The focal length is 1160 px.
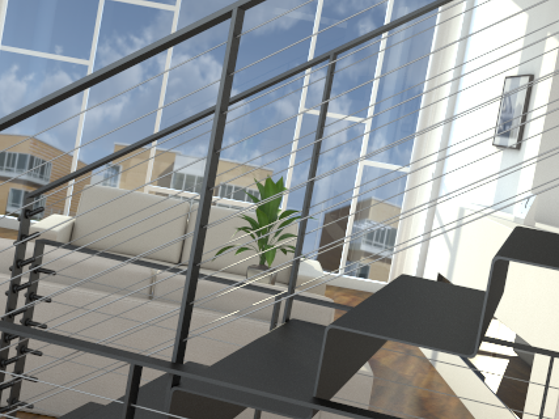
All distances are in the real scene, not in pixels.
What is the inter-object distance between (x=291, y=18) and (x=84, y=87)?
6.41 m

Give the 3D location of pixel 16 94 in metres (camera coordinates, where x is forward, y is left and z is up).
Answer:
(8.31, 1.91, 0.83)

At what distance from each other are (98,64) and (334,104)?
5.67 feet

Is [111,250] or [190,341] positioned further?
[111,250]

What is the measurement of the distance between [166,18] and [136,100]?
2.05 feet

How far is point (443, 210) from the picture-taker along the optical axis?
6588 millimetres

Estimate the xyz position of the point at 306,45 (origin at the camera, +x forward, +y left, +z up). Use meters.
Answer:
(8.37, -0.20, 1.19)

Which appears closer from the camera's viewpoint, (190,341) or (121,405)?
(121,405)

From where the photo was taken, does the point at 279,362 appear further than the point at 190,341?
No

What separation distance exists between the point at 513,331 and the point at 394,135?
382cm

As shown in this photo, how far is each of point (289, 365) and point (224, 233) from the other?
4.30 m

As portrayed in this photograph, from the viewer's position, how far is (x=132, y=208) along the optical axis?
6635 mm

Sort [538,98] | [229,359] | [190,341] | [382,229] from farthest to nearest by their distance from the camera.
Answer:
[382,229] > [538,98] > [190,341] > [229,359]

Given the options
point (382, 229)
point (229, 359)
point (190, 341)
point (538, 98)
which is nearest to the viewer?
point (229, 359)

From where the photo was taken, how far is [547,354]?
111 inches

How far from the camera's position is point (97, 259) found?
157 inches

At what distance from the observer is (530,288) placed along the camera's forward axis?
4.64 metres

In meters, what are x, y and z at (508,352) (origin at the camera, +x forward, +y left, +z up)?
(4.82, -0.93, -0.58)

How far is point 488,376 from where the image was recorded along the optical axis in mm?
5060

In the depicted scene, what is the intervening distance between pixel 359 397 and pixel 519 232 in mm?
1596

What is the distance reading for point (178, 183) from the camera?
842 centimetres

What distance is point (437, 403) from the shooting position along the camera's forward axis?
17.4 feet

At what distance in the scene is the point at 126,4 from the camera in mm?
8281
